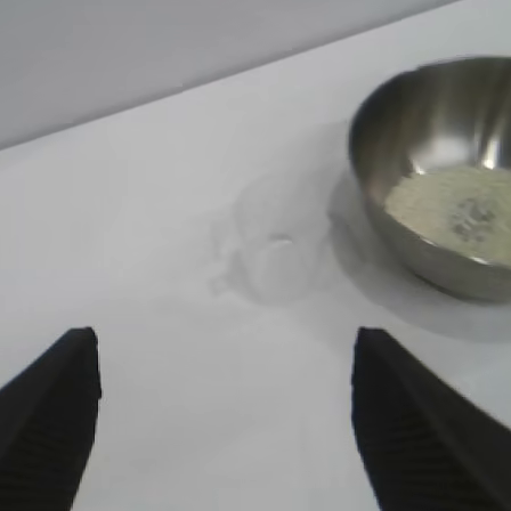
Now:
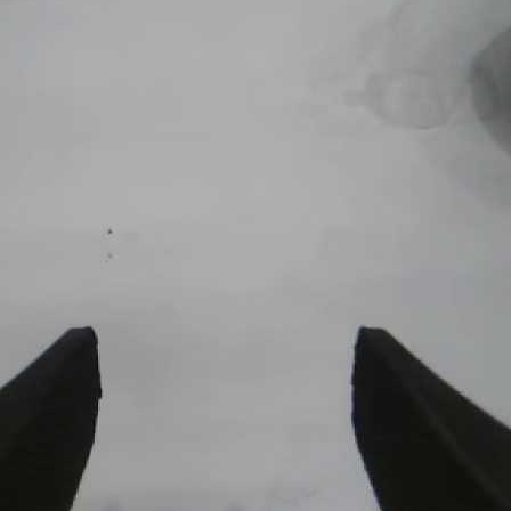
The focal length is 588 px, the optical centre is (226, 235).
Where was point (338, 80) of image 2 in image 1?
[199, 267]
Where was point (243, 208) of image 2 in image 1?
[134, 456]
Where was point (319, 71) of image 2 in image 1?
[178, 262]
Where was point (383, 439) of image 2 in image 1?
on the gripper
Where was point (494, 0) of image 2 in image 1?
[324, 139]
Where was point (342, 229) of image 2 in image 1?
[245, 449]
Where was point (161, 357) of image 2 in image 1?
out of view
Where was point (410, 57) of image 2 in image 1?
[262, 222]
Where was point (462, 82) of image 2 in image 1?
[319, 236]
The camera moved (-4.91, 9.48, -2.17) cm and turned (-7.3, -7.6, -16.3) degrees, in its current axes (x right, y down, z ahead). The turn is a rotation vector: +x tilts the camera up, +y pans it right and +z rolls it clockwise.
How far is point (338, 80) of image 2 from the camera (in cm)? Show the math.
In image 1: (199, 267)
Lens distortion: small
Without the rotation = (199, 267) rotated by (7.3, 7.6, 16.3) degrees = (279, 195)
Parallax in y = 195 − 80 = 115 px
Pixels from centre = 195 − 235 = -40 px
Depth = (focal length × move down − pixels from centre × move ahead) ÷ parallax = (588 × 9.48 − (-40) × (-2.17)) ÷ 115 = (5574.24 − 86.8) ÷ 115 = 5487.44 ÷ 115 = 47.7 cm
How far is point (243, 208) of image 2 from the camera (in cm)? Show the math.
In image 1: (134, 456)
Lens distortion: small
Without the rotation = (134, 456) rotated by (7.3, 7.6, 16.3) degrees = (169, 350)
Parallax in y = 350 − 208 = 142 px
Pixels from centre = 350 − 235 = 115 px
Depth = (focal length × move down − pixels from centre × move ahead) ÷ parallax = (588 × 9.48 − 115 × (-2.17)) ÷ 142 = (5574.24 − (-249.55)) ÷ 142 = 5823.79 ÷ 142 = 41.0 cm
